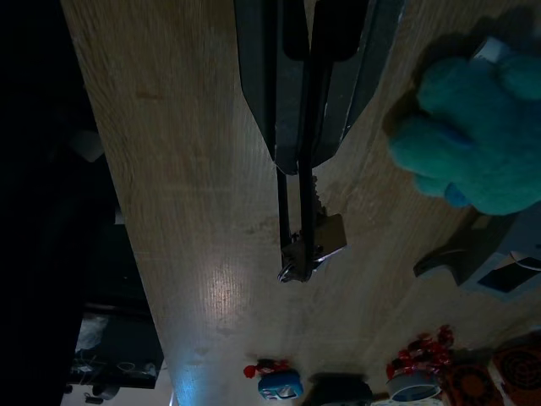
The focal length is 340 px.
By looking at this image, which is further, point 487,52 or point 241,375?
point 241,375

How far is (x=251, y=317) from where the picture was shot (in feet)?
1.330

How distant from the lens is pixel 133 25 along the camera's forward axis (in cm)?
16.7

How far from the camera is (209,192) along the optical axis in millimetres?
253

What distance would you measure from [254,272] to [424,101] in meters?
0.218

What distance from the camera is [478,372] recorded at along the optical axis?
0.498m

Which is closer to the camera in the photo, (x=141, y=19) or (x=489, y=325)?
(x=141, y=19)

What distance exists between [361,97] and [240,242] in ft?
0.772

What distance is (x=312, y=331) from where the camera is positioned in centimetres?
43.8

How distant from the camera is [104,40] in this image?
0.171m

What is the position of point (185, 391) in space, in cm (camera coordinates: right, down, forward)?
(-15.7, 33.5, 61.2)

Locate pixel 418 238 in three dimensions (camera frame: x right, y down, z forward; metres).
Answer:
(0.132, 0.026, 0.301)

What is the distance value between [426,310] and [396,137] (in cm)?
28.6

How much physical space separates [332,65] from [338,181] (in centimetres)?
18.5

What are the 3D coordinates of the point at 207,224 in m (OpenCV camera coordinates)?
(-0.053, 0.013, 0.279)

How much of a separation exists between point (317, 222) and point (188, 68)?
0.421 ft

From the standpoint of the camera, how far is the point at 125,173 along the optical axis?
9.37 inches

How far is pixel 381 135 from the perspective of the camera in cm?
21.7

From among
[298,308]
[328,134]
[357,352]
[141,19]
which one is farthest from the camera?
[357,352]

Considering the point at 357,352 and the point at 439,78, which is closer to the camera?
the point at 439,78

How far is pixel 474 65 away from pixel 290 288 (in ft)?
0.849

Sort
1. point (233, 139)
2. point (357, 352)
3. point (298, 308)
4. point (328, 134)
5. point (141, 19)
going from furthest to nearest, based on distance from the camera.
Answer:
1. point (357, 352)
2. point (298, 308)
3. point (233, 139)
4. point (141, 19)
5. point (328, 134)

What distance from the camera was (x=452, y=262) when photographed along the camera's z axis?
0.312 m
